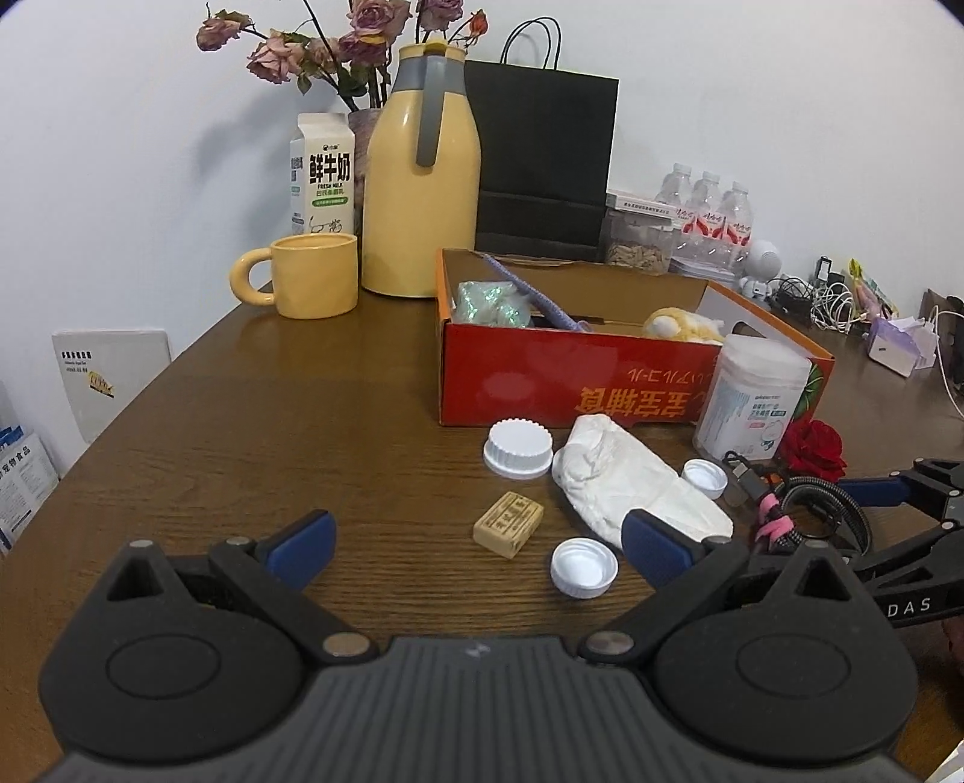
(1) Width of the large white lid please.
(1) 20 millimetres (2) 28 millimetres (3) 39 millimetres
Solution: (3) 39 millimetres
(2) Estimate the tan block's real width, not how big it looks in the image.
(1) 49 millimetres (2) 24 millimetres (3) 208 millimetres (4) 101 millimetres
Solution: (2) 24 millimetres
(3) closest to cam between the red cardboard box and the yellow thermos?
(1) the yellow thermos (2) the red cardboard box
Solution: (2) the red cardboard box
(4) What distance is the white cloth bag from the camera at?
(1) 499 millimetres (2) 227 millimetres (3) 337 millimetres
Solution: (2) 227 millimetres
